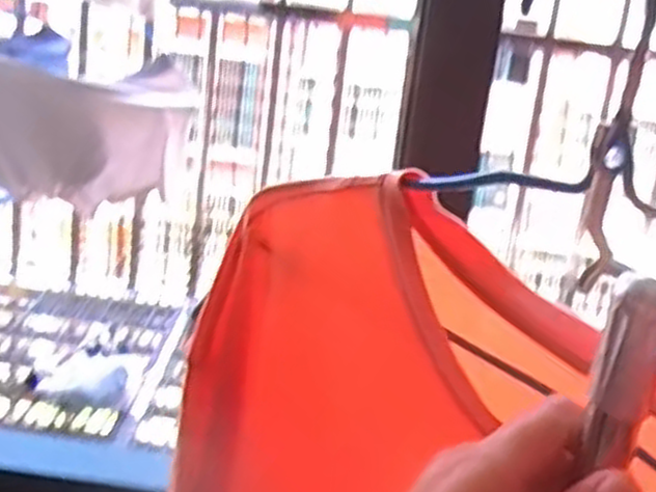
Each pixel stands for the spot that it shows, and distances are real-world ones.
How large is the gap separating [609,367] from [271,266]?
8.21 inches

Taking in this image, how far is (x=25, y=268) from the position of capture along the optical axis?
129.7 cm

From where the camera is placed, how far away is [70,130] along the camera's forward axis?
3.718ft

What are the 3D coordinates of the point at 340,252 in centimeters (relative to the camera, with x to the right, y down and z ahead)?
(0.6, 0.2, 40.1)

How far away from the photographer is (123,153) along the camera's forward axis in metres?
1.137

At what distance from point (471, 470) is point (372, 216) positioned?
0.128 meters

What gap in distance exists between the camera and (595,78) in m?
1.171

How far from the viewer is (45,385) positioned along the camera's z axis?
958 mm

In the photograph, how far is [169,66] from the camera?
1100 millimetres

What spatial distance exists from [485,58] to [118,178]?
658mm

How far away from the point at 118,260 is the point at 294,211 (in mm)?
893

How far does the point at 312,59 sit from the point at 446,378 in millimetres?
847

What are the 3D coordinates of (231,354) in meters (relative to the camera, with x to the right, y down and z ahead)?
(-0.056, 0.061, 0.472)

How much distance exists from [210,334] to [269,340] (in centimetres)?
3.9

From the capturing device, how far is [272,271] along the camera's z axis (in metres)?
0.440

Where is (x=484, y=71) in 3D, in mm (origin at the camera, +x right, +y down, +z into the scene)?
(123, -139, 623)

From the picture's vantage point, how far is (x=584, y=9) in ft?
3.688

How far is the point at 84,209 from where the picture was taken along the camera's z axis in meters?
1.218
